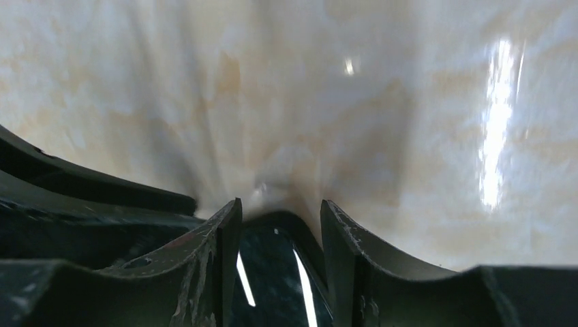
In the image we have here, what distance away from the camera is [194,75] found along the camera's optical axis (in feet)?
0.505

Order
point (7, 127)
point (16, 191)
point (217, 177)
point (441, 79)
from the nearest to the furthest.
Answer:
1. point (16, 191)
2. point (441, 79)
3. point (217, 177)
4. point (7, 127)

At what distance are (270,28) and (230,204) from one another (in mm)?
80

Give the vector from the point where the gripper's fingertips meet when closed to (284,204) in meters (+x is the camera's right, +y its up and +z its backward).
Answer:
(0.001, -0.001, -0.014)

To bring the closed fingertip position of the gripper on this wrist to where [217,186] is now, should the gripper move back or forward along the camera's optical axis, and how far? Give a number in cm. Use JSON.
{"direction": "forward", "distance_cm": 2.7}

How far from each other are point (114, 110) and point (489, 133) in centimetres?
20.3

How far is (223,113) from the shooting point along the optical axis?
15.6 centimetres

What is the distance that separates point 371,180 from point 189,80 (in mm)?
108

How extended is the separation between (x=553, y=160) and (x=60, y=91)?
0.273 metres

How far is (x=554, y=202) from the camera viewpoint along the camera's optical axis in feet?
0.379

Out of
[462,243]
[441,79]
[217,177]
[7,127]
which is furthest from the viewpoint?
[7,127]

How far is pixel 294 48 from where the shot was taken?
0.131 metres

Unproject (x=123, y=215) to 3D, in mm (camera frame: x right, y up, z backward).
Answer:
(-70, -21, -124)

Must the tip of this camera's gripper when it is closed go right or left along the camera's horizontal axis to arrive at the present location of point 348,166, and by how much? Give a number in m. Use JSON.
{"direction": "right", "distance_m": 0.032}

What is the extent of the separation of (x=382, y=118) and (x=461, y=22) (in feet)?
0.145

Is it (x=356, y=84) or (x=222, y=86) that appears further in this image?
(x=222, y=86)

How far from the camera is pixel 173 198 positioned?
17.1 cm

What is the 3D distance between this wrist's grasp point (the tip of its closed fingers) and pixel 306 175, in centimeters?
2.0

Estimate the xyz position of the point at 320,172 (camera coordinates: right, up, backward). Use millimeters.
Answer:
(15, -3, -148)

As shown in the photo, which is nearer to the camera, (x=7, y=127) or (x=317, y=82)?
(x=317, y=82)

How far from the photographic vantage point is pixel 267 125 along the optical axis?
0.149 meters

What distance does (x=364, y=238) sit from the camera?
95mm

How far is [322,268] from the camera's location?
16.7 centimetres

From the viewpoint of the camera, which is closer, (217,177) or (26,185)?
(26,185)

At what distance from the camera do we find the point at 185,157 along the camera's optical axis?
0.177 m

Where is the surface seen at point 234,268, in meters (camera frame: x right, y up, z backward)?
(-0.023, -0.044, -0.125)
